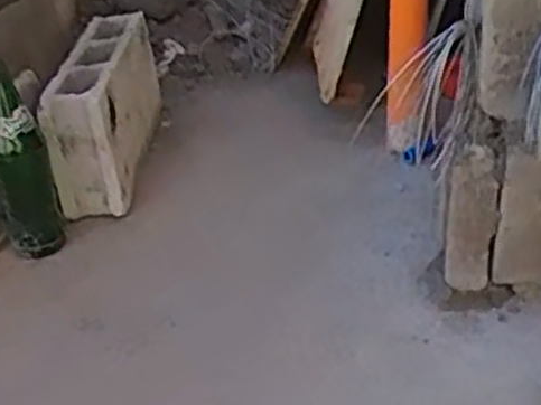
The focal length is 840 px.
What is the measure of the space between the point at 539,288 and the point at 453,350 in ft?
0.466

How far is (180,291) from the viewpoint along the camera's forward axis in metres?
1.093

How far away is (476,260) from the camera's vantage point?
3.343 feet

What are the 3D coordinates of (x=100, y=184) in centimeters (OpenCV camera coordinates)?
(-26.6, -2.9, 130.9)

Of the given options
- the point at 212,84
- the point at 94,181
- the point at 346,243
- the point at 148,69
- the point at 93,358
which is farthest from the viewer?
the point at 212,84

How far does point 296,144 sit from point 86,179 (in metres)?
0.389

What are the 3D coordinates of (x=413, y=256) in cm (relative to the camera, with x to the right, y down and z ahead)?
(20.1, 7.6, 117.5)

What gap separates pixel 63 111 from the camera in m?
1.262

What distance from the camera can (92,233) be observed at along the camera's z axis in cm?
127.1

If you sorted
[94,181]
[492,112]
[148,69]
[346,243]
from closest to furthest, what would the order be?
[492,112]
[346,243]
[94,181]
[148,69]

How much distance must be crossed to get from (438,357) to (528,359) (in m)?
0.101

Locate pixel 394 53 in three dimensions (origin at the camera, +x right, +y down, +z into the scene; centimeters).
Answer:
(20.6, -24.8, 139.8)

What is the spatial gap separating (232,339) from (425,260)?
0.302m

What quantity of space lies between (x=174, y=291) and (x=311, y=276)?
18.4 cm

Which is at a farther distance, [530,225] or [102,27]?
[102,27]

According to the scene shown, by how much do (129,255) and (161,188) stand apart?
276 millimetres

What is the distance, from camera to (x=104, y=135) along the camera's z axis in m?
1.286

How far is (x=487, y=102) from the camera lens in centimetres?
91.9

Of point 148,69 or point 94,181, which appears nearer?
point 94,181

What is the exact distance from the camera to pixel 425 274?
1.146 metres

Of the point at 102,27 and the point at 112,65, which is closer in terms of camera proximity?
the point at 112,65

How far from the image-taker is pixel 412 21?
137.6 centimetres

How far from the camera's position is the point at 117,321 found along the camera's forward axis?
1.084 meters
